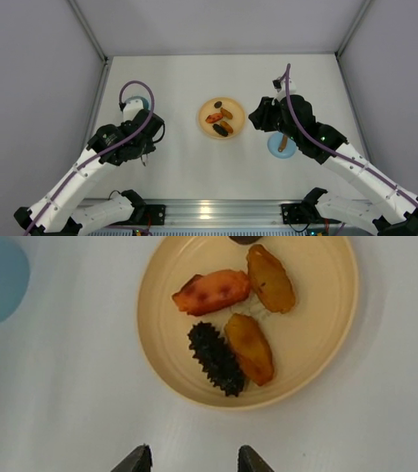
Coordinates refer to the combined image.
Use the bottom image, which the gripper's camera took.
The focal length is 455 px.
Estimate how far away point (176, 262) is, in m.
0.434
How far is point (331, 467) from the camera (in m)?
0.356
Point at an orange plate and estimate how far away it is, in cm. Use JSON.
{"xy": [324, 334], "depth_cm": 37.1}
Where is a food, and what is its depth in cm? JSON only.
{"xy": [235, 319], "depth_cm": 39.0}
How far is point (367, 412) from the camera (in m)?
0.354
